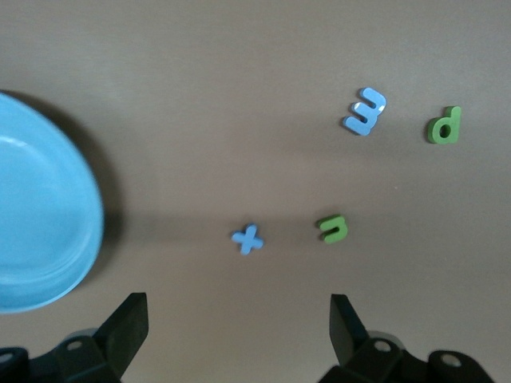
Operator: How should I move — left/right, up/down — so the gripper aims at the blue plate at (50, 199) in centimeters?
Robot: left 17.5, up 4.8
Operator: How far must you still advance to be level with the blue plate in centimeters? Digits only.
Robot: 11.4
